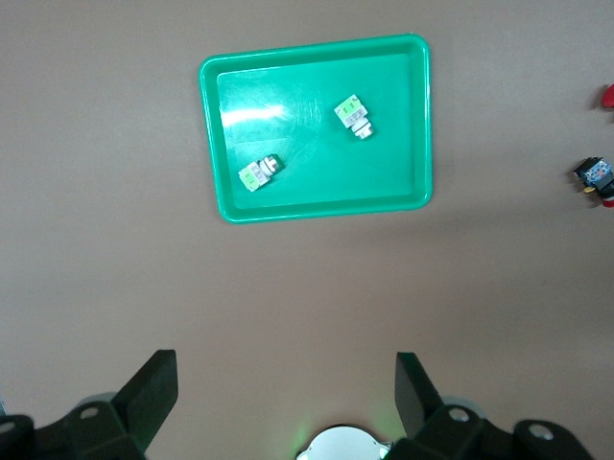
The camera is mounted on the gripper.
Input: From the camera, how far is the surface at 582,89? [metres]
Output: It's roughly 0.555 m from the lens.
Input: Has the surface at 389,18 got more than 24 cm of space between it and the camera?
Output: yes
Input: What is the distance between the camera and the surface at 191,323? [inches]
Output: 26.5 in from the camera.
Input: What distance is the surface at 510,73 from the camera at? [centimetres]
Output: About 55.2 cm.
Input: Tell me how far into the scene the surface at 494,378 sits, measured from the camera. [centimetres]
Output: Roughly 68.4 cm from the viewpoint.
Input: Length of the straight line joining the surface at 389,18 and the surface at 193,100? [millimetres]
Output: ~319 mm
